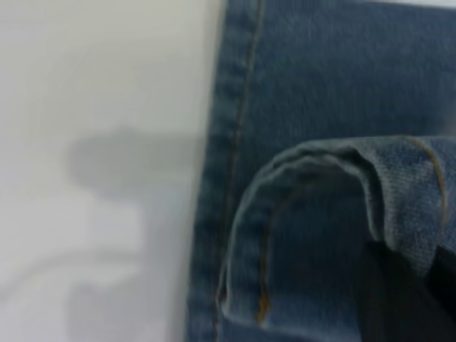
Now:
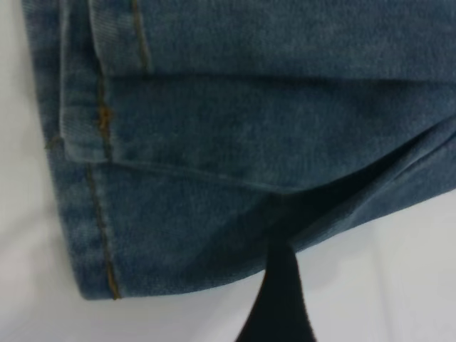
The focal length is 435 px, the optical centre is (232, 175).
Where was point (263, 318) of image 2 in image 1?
on the gripper
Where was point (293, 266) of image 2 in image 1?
on the gripper
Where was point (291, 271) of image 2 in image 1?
on the gripper
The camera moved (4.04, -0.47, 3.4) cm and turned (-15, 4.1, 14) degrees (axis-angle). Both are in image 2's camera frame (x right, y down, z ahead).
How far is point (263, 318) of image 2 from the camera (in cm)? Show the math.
In image 1: it moves with the camera, so can't triangulate
Depth ≈ 8.8 cm
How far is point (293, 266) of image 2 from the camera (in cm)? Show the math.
In image 1: it moves with the camera, so can't triangulate
Depth ≈ 10.9 cm
